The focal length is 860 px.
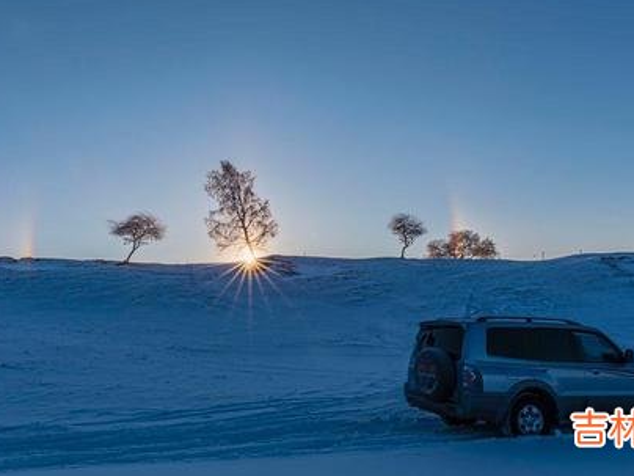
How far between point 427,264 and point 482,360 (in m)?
35.0

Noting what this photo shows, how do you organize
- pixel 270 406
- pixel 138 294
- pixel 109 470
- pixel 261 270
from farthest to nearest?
pixel 261 270 > pixel 138 294 > pixel 270 406 > pixel 109 470

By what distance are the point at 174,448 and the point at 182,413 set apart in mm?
3172

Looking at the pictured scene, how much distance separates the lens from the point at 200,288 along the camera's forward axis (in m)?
39.0

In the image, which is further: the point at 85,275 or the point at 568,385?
the point at 85,275

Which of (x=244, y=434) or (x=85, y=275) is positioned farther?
(x=85, y=275)

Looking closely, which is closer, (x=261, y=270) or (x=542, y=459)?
(x=542, y=459)

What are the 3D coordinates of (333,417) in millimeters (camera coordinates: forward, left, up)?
(14871, -281, -3080)

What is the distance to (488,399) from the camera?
12.5 meters

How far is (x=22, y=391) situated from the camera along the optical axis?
17.4 meters

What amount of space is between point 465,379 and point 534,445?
130 centimetres

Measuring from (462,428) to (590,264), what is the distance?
113 feet

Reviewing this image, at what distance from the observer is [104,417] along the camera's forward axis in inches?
580

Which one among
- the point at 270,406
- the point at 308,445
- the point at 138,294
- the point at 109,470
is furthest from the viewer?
the point at 138,294

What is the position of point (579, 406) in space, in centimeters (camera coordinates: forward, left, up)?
(1309, -393, -252)

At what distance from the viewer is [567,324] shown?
13472 millimetres

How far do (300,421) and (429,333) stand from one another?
265cm

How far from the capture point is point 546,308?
3511 cm

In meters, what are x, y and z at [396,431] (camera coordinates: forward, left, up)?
(13.56, -1.24, -3.02)

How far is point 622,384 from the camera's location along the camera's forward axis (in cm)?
1344

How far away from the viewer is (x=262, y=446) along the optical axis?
12.2 m

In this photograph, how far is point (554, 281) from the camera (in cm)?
4150

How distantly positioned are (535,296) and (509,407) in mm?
25953
